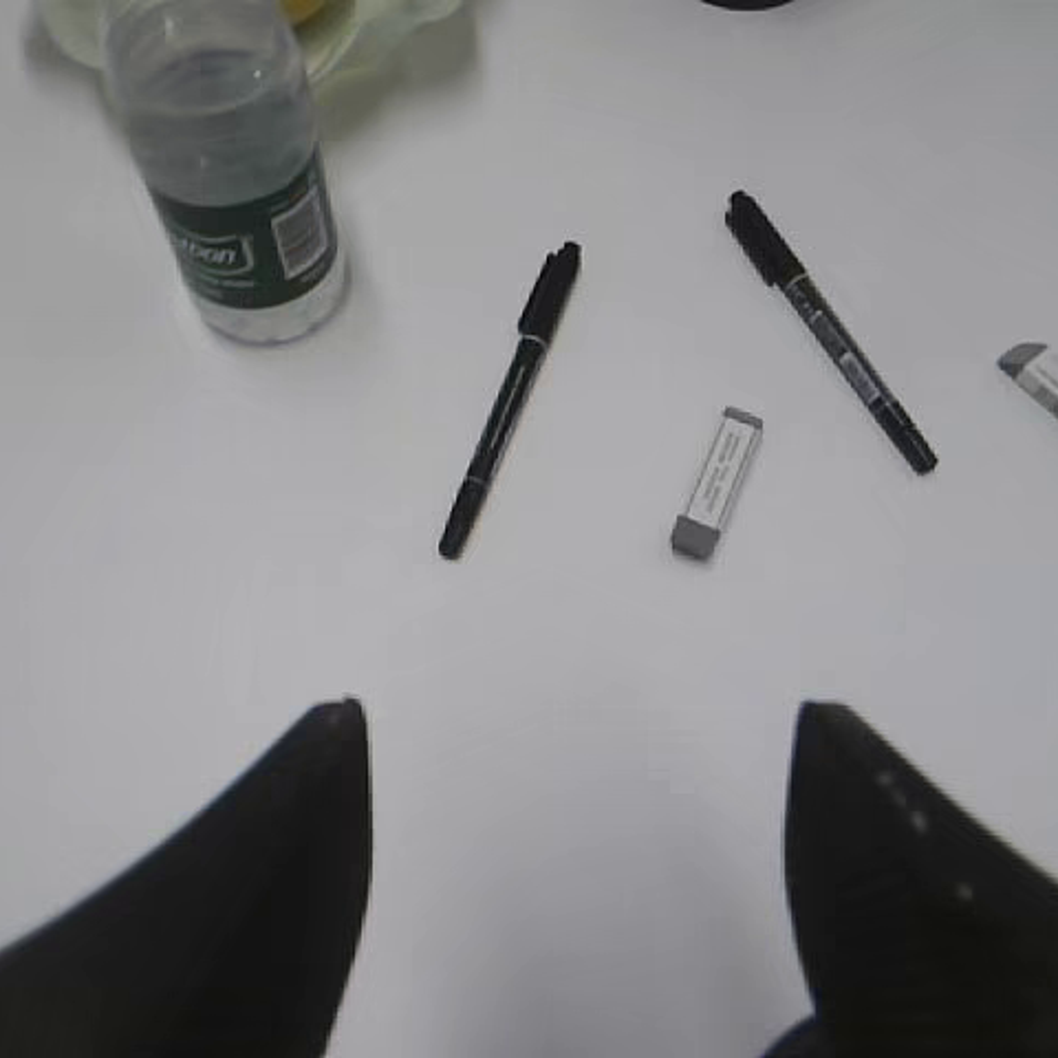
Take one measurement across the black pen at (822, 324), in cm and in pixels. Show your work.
True size ≈ 13.6 cm
Opposite edges: (729, 200), (930, 468)
Size in pixels = √((930 − 729)² + (468 − 200)²) = 335 px
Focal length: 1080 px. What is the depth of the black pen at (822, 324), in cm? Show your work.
Depth = focal length × true size / size in pixels = 1080 × 13.6 / 335 = 43.8 cm
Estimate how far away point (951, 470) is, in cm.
39.8
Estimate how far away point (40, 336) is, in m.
0.407
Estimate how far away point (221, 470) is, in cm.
38.4
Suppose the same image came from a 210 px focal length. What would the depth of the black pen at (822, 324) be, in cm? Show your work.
Depth = focal length × true size / size in pixels = 210 × 13.6 / 335 = 8.5 cm
